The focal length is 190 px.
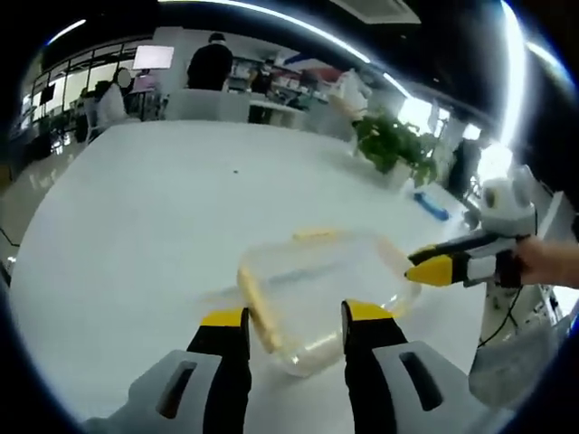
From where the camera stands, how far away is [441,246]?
18.1 cm

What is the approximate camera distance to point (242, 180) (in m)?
0.41

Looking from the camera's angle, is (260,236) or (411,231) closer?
(260,236)

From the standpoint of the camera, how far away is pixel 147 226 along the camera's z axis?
22.2cm

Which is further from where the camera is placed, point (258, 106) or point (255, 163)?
point (258, 106)

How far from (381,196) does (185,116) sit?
0.91 meters

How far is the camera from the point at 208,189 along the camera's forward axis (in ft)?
1.12

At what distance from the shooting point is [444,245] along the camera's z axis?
7.08 inches

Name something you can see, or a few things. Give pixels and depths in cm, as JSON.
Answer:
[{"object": "white table", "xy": [136, 226], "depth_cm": 21.3}, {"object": "potted plant", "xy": [398, 148], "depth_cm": 55.5}]

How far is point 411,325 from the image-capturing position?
0.669 ft

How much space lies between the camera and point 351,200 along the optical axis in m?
0.47

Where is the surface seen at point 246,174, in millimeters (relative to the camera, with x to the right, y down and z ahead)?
(-115, -103, 436)

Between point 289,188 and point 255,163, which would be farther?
point 255,163

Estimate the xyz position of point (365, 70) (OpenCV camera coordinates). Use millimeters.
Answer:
(604, -1250, 1197)

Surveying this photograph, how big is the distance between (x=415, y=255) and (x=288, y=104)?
4.34 meters

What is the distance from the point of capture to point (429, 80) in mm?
2552

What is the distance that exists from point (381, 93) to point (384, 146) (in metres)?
4.90

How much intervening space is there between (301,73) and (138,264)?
4.78 m
